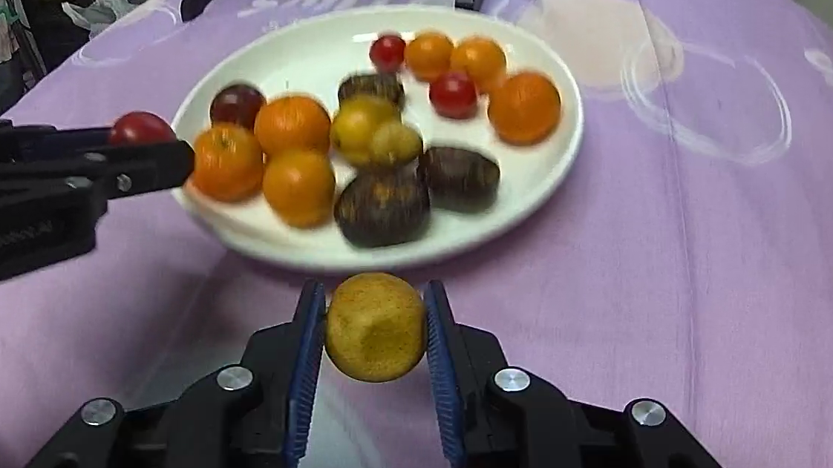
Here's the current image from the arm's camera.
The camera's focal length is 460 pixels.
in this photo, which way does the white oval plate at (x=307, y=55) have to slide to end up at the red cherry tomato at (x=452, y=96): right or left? Right
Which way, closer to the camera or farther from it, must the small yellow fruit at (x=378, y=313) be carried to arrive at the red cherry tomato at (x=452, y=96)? Farther
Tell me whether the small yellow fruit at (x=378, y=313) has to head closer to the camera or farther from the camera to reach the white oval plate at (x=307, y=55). Farther
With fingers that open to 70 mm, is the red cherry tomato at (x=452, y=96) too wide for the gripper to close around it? No
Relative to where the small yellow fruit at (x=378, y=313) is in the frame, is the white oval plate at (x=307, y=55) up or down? Up
